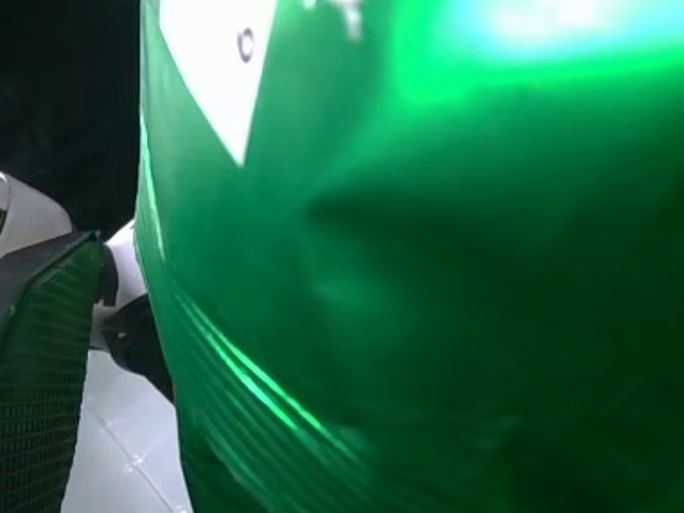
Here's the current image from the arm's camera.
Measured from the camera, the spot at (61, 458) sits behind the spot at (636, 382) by 0.8 in.
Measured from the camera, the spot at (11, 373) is 2.6 in away.
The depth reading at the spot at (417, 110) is 2.3 in.
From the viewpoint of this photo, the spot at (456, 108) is 2.2 in away.
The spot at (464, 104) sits 2.2 in from the camera.
